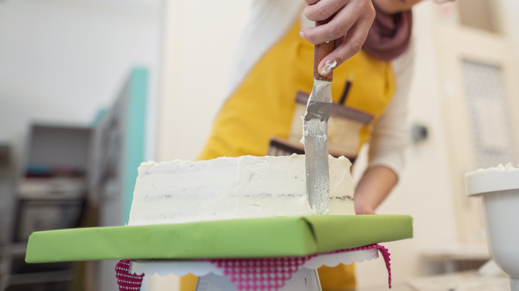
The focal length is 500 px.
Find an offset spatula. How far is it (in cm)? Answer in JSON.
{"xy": [319, 133], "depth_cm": 64.6}
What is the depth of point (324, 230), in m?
0.53
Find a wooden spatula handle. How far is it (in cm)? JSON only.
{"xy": [322, 54], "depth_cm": 63.7}
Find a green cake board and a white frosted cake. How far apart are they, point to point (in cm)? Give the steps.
Green cake board: at (219, 238), depth ~ 53.3 cm
White frosted cake: at (232, 189), depth ~ 64.2 cm
Offset in the image plane ~ 4.5 cm
Depth offset = 64.2 - 53.3 = 10.9 cm
Straight-line distance = sqrt(offset in the image plane**2 + depth offset**2) = sqrt(4.5**2 + 10.9**2) = 11.8 cm
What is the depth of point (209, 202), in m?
0.64
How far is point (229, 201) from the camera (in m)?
0.64
